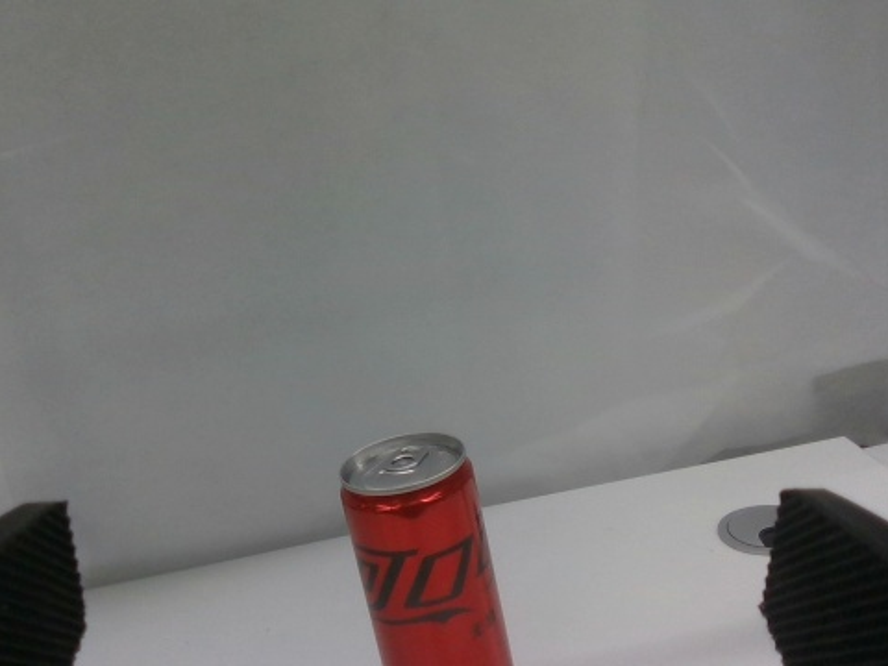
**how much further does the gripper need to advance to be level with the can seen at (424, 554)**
0.159m

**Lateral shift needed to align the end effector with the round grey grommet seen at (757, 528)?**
right 0.208m

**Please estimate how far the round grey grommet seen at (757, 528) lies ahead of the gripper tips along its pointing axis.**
0.332m

